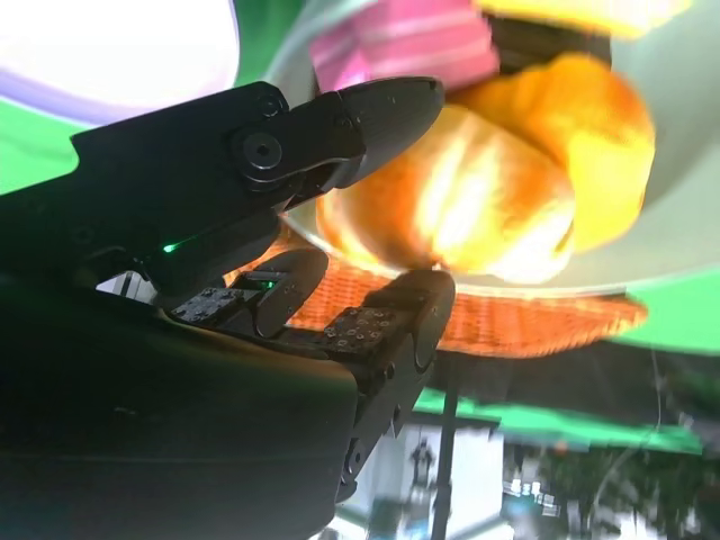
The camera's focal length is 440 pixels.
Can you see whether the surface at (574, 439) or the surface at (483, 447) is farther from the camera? Comparing the surface at (483, 447) and the surface at (574, 439), the more distant object is the surface at (483, 447).
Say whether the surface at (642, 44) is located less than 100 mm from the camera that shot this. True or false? False.
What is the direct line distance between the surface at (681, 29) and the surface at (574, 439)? The segment joining the surface at (681, 29) and the surface at (574, 439) has a length of 1424 mm.
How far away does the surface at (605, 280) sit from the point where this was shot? The camera depth at the surface at (605, 280) is 220 mm.
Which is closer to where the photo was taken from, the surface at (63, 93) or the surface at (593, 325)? Of the surface at (593, 325) and the surface at (63, 93), the one nearer the lens is the surface at (63, 93).
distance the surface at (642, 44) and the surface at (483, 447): Measured in 3D, the distance from the surface at (642, 44) to the surface at (483, 447) is 1781 mm.
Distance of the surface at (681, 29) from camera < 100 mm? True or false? False.
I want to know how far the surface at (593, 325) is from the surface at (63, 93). Measured in 3D, the distance from the surface at (593, 325) to the surface at (63, 93) is 388 mm.
